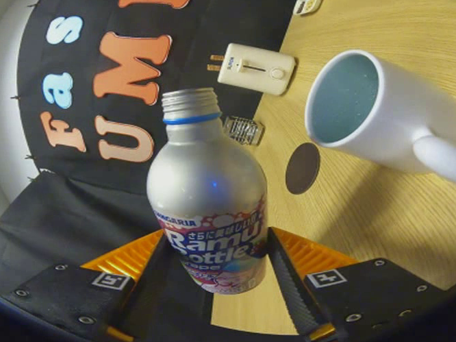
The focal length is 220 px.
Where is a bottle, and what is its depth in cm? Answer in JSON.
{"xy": [207, 199], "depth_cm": 10.0}
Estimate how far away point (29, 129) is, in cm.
111.8
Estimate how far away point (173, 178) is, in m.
0.104
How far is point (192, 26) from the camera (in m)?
0.690
